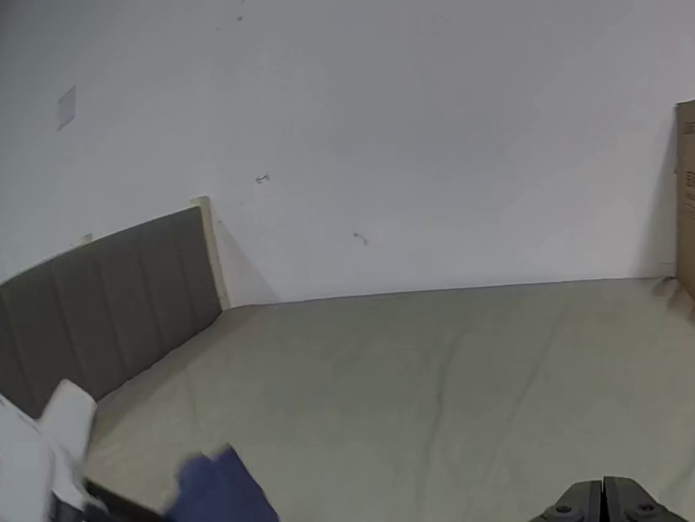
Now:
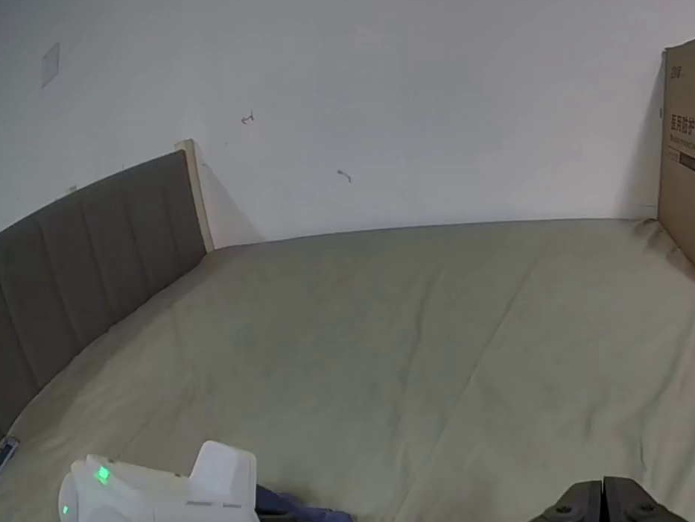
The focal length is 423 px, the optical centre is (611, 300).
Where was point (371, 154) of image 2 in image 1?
[387, 216]
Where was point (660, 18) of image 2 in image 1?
[670, 73]
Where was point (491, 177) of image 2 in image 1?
[508, 239]
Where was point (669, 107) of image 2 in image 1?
[684, 163]
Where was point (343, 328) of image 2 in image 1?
[363, 397]
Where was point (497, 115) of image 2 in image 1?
[513, 177]
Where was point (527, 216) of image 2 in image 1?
[545, 277]
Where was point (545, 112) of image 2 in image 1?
[560, 173]
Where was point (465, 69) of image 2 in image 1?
[480, 130]
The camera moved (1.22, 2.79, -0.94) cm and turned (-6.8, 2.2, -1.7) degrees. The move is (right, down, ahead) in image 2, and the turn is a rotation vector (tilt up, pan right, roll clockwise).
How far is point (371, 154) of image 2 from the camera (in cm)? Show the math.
In image 1: (387, 216)
Lens distortion: too large to triangulate
Depth ≈ 102.4 cm
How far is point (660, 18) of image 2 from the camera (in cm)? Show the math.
In image 1: (670, 73)
Lens distortion: too large to triangulate
Depth ≈ 98.6 cm
